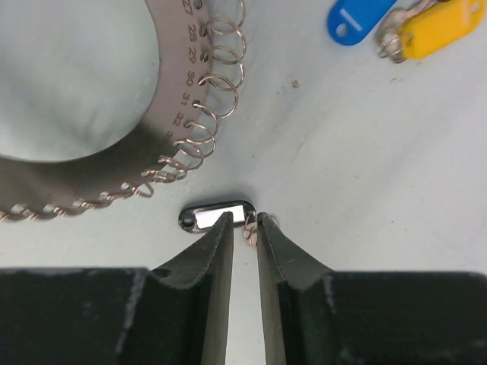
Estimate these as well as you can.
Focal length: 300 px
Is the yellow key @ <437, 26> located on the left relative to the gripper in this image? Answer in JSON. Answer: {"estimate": false}
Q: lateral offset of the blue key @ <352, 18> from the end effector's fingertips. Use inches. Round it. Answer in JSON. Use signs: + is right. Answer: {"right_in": 2}
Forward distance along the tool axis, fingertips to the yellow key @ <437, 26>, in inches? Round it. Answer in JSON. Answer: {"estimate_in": 3}
